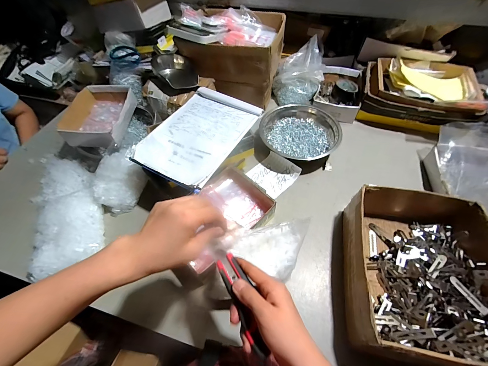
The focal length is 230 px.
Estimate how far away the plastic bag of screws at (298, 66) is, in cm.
85.1
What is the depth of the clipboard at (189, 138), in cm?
58.5
